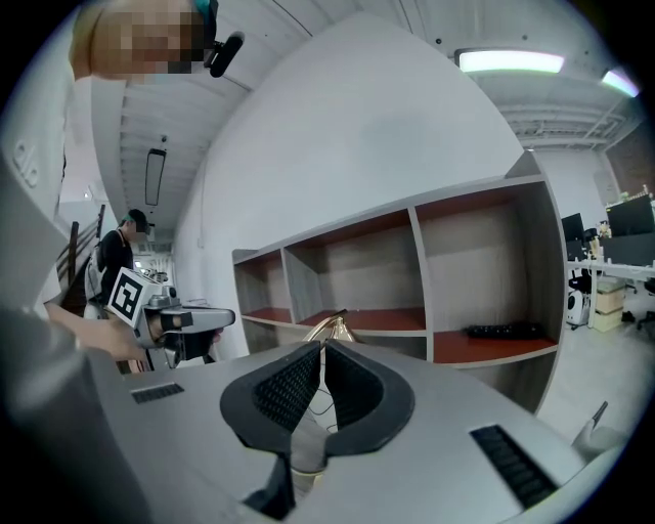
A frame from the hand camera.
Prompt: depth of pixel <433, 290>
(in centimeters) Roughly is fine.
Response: 31

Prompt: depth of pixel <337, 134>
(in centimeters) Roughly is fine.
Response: 43

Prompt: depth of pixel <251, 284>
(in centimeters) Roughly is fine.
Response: 59

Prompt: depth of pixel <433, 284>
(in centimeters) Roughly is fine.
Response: 31

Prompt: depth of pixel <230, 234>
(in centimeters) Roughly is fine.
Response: 84

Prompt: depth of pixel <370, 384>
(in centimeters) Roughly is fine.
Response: 6

